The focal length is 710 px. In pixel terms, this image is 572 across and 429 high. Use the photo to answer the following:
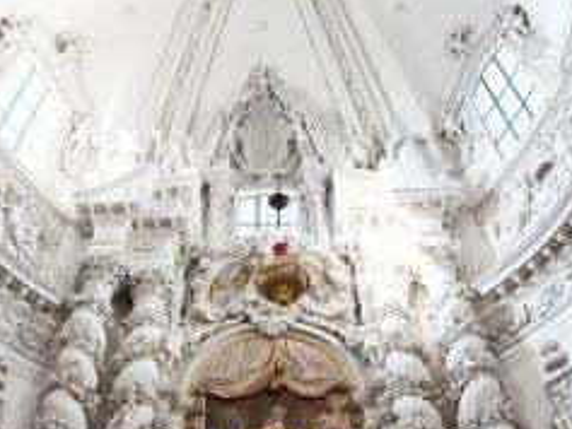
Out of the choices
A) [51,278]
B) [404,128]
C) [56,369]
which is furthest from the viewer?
[404,128]

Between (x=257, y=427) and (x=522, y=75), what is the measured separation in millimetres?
7226

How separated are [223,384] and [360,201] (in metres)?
4.02

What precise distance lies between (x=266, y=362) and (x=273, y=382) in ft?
1.07

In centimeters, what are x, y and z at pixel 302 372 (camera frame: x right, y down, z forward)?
(23, 217, 970)

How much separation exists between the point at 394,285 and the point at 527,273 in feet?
6.25

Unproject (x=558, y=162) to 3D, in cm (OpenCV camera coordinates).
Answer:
(363, -68, 963)

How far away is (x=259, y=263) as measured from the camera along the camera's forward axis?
10.7 m

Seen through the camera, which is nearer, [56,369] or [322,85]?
[56,369]

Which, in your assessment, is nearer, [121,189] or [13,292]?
[13,292]

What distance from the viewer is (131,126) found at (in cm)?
1391

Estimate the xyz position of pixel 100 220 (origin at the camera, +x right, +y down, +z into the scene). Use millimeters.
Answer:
(-2972, 107, 11377)

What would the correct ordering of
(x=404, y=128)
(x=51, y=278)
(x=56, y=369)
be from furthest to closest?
(x=404, y=128), (x=51, y=278), (x=56, y=369)

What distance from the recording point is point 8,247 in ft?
31.5

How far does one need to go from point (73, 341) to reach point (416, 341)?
455 centimetres

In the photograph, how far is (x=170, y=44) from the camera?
14365mm

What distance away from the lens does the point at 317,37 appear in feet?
48.0

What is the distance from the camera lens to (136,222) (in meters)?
11.5

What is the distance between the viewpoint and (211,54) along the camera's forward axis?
1474 centimetres

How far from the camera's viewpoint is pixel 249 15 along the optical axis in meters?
14.9

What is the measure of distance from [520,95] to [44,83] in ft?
27.2

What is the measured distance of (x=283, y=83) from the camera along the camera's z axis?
1512 centimetres

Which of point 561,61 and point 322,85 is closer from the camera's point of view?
point 561,61
